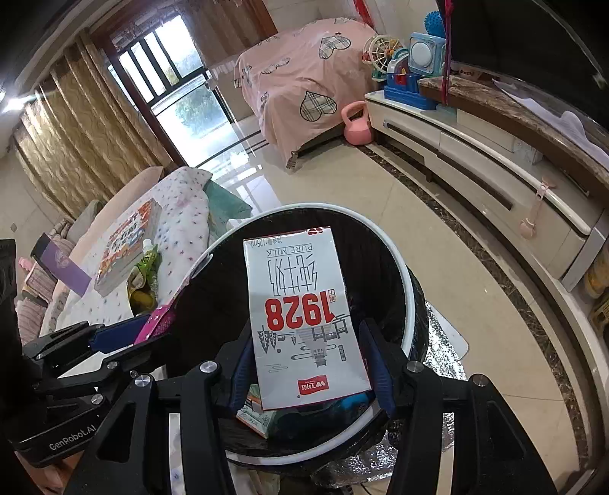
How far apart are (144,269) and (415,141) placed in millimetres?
995

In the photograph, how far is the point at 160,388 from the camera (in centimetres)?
6.4

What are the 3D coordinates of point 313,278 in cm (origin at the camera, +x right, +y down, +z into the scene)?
(0.2, 0.8, 11.3)

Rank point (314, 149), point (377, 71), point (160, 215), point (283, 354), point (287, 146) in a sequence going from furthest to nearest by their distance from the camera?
point (314, 149)
point (287, 146)
point (377, 71)
point (160, 215)
point (283, 354)

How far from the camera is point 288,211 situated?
0.207 meters

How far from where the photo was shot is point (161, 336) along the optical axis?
0.375ft

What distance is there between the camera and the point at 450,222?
2.399 feet

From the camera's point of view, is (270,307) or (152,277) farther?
(152,277)

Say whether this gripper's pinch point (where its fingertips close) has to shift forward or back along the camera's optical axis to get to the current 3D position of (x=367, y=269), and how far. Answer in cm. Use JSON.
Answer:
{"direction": "forward", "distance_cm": 5.3}

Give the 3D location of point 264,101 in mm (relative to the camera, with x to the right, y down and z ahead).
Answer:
(-261, -928, 1113)

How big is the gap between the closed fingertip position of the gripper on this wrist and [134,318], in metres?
0.131

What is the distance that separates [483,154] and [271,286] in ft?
2.373

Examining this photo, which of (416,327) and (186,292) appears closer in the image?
(416,327)

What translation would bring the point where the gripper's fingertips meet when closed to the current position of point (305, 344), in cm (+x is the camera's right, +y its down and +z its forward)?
(-0.3, 0.0, -3.0)

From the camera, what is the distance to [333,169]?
3.841ft

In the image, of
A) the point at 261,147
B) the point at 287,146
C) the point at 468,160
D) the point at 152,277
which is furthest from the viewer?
the point at 261,147

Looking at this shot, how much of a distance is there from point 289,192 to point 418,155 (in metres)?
0.662

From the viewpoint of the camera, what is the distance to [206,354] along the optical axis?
0.199 m

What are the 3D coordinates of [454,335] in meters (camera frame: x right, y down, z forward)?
(0.268, 0.137, 0.358)

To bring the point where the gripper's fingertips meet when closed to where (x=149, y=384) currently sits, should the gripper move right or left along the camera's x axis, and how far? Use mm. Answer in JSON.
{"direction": "left", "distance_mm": 58}

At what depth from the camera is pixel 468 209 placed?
715 mm

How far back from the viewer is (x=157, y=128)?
1633 mm

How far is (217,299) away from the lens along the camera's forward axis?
0.226 m

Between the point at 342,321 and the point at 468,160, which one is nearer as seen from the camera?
the point at 342,321

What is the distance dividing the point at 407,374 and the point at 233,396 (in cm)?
6.0

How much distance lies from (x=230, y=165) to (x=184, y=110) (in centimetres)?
205.5

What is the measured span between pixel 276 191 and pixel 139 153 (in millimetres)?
1589
